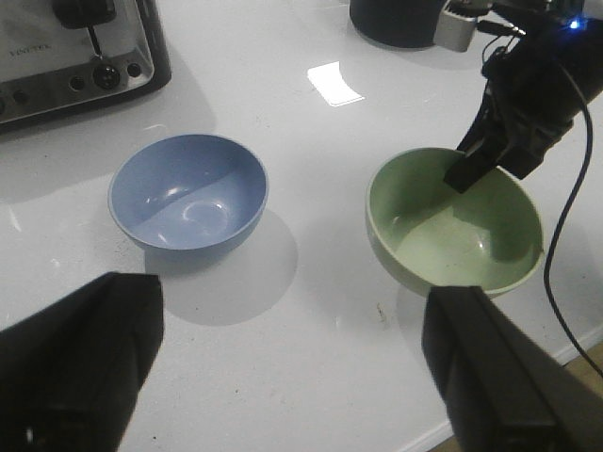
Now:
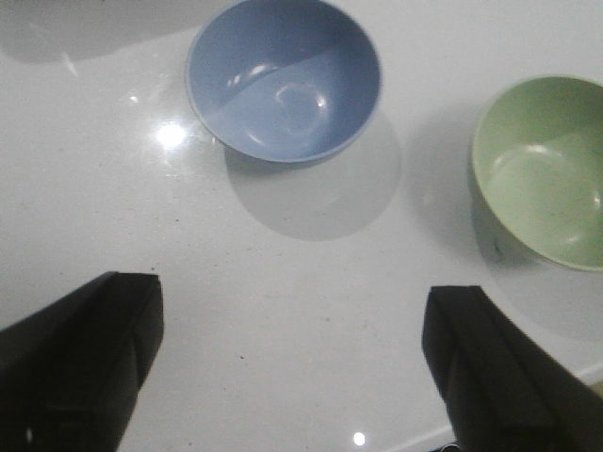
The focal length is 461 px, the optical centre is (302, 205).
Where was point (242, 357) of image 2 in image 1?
[155, 439]
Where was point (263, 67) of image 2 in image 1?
[176, 189]
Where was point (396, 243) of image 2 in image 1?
[295, 318]
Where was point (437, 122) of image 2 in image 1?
[323, 221]
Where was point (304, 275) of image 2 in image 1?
[215, 355]
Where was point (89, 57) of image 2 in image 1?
[28, 198]
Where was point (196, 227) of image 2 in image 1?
hidden
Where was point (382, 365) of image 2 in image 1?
[289, 429]
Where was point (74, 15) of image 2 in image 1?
[19, 168]
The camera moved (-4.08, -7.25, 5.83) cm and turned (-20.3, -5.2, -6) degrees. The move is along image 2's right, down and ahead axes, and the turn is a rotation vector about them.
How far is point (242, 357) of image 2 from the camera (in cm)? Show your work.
In image 1: (155, 439)
Lens distortion: small
With the camera's turn undone = (155, 439) rotated by (20.3, 5.2, 6) degrees = (199, 243)
Parallax in y = 243 - 357 = -114 px
Pixels from centre = 243 - 205 = 38 px
Depth = (focal length × move down - pixels from centre × move ahead) / parallax = (461 × (-7.25) - 38 × 5.83) / (-114) = (-3342.25 - 221.54) / (-114) = -3563.79 / (-114) = 31.3 cm
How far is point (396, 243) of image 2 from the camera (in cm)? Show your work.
In image 1: (295, 318)
Lens distortion: small
With the camera's turn undone = (295, 318) rotated by (20.3, 5.2, 6) degrees = (334, 153)
Parallax in y = 153 - 243 = -90 px
Pixels from centre = 153 - 205 = -52 px
Depth = (focal length × move down - pixels from centre × move ahead) / parallax = (461 × (-7.25) - (-52) × 5.83) / (-90) = (-3342.25 - (-303.16)) / (-90) = -3039.09 / (-90) = 33.8 cm
